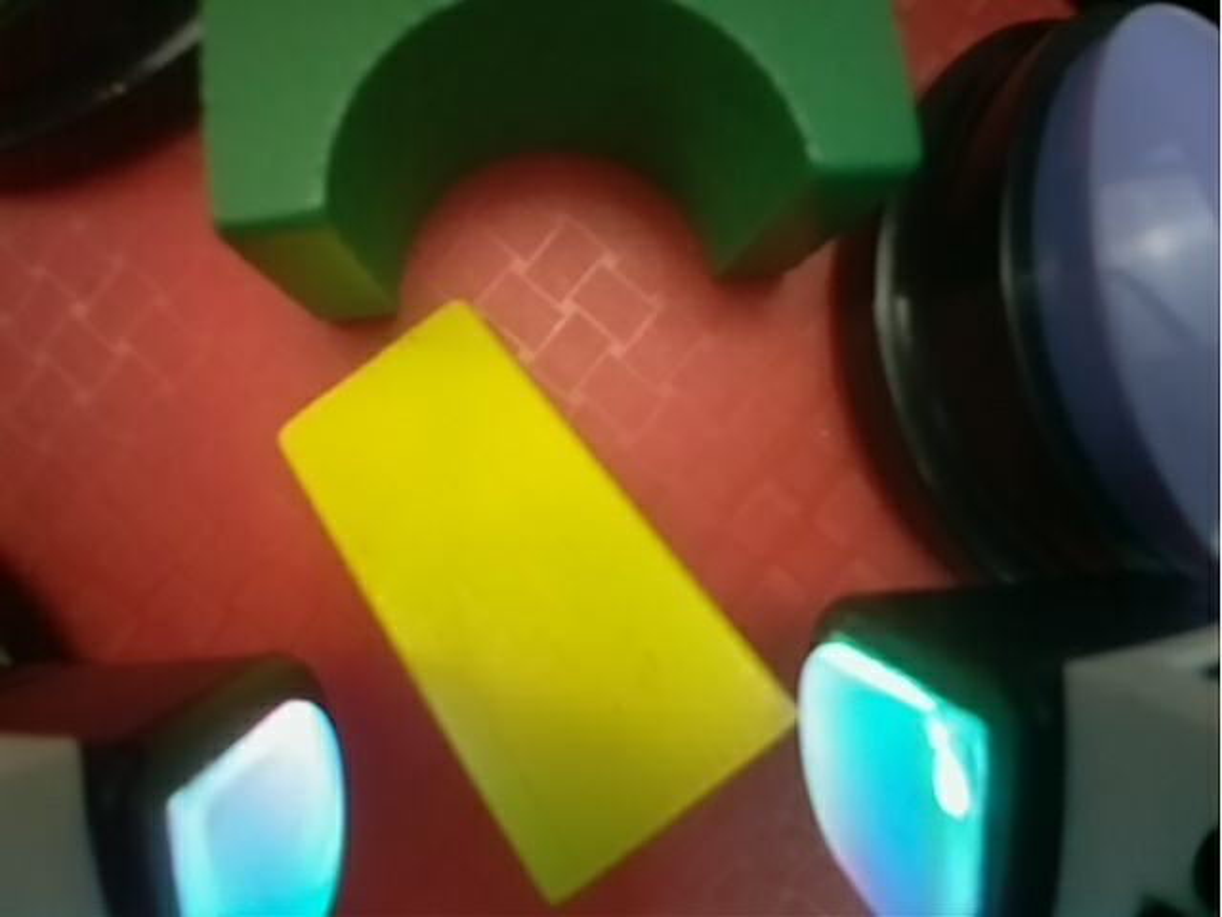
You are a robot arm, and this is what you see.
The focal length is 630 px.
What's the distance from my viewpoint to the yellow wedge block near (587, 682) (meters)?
0.061
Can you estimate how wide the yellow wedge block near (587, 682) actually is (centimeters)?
2.8
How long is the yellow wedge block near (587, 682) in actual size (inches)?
2.3
